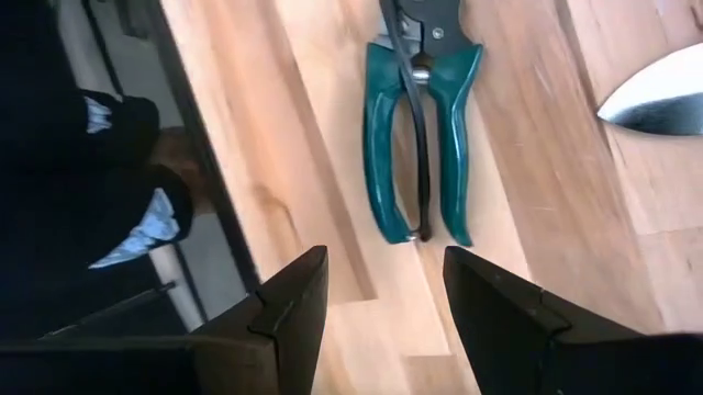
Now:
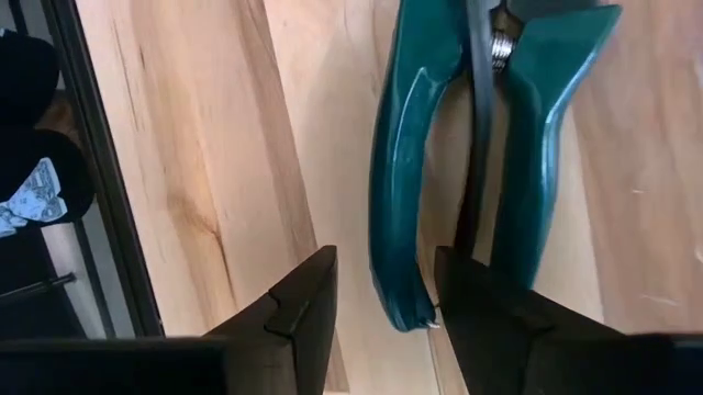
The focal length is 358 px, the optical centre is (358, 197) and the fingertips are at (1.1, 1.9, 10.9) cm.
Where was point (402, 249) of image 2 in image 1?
[388, 209]
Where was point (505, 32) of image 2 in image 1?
[424, 65]
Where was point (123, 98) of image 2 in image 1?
[221, 131]
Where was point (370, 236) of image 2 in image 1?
[369, 200]
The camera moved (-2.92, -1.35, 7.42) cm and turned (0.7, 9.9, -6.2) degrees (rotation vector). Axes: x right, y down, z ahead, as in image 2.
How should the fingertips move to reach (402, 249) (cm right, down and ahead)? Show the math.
Same point in image 1: (388, 209)
Lens distortion: small
With the camera's turn undone = (388, 209) rotated by (-0.7, -9.9, 6.2) degrees = (324, 213)
Disparity in x = 324 - 402 = -78 px
Pixels from centre = 324 - 358 = -34 px
Depth = (focal length * move right - pixels from centre * move ahead) / disparity = (358 * (-2.92) - (-34) * 7.42) / (-78) = (-1045.36 - (-252.28)) / (-78) = -793.08 / (-78) = 10.2 cm
Right of the camera = (x - centre x) * depth / focal length = (402 - 358) * 10.2 / 358 = 1.3 cm
Down from the camera = (y - centre y) * depth / focal length = (249 - 197) * 10.2 / 358 = 1.5 cm
Offset = (right, down, depth) - fingertips = (1.3, 1.5, 10.2) - (1.1, 1.9, 10.9) = (0.2, -0.4, -0.7) cm
Is that point where the fingertips would close? yes
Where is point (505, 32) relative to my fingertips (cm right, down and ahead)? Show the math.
Same point in image 1: (424, 65)
Lens distortion: small
With the camera's turn undone = (424, 65) rotated by (-0.7, -9.9, 6.2) degrees = (375, 77)
Disparity in x = 375 - 505 = -130 px
Pixels from centre = 375 - 358 = 17 px
Depth = (focal length * move right - pixels from centre * move ahead) / disparity = (358 * (-2.92) - 17 * 7.42) / (-130) = (-1045.36 - 126.14) / (-130) = -1171.5 / (-130) = 9.0 cm
Right of the camera = (x - centre x) * depth / focal length = (505 - 358) * 9.0 / 358 = 3.7 cm
Down from the camera = (y - centre y) * depth / focal length = (32 - 197) * 9.0 / 358 = -4.1 cm
Offset = (right, down, depth) - fingertips = (3.7, -4.1, 9.0) - (1.1, 1.9, 10.9) = (2.6, -6.0, -1.9) cm
Is that point where the fingertips would close? no
